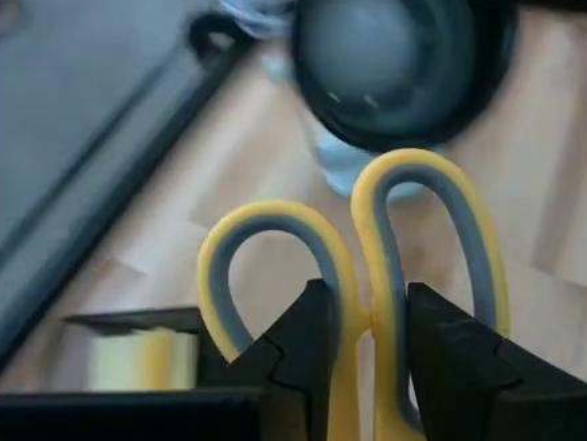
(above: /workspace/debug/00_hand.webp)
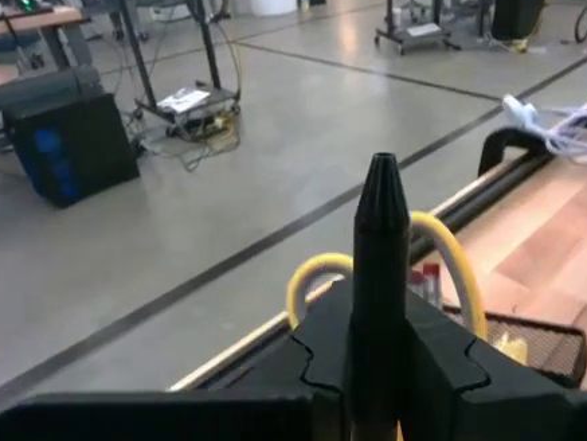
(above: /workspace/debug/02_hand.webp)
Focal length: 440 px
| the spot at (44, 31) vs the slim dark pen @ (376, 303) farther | spot at (44, 31) |
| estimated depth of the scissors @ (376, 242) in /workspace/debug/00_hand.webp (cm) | 9.9 |
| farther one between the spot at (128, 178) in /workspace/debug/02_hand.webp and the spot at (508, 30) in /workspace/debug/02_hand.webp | spot at (508, 30) in /workspace/debug/02_hand.webp |
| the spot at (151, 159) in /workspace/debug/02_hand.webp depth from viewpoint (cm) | 244.9 |
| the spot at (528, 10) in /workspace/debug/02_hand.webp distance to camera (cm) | 305.7 |
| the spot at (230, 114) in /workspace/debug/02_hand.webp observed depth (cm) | 261.1 |
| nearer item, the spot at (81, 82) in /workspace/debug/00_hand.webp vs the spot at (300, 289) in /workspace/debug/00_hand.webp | spot at (300, 289) in /workspace/debug/00_hand.webp |
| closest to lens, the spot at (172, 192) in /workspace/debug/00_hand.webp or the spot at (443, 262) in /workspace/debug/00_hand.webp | spot at (443, 262) in /workspace/debug/00_hand.webp |
